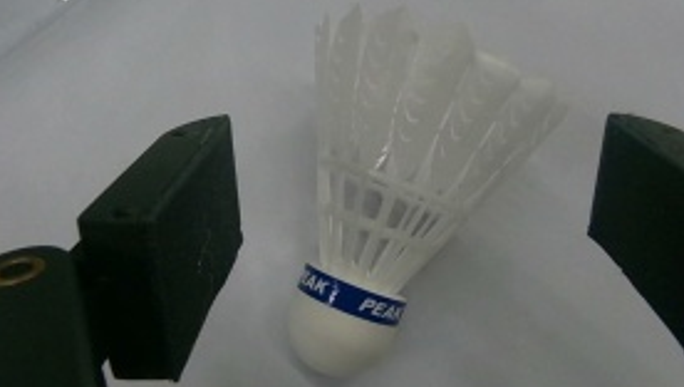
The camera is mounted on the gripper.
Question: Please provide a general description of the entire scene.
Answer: A white shuttlecock with a blue band around its base lies on a plain, pale surface. Two dark gripper jaws are visible at the left and right edges of the view, one on either side of it.

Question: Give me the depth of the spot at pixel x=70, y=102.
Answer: 175 mm

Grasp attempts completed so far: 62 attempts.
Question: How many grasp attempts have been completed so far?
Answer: A total of 62 grasp attempts have been completed.

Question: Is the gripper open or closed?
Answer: The gripper is open.

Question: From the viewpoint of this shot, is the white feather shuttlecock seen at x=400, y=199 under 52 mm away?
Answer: no

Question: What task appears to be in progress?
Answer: The gripper appears to be positioned to pick up a shuttlecock.

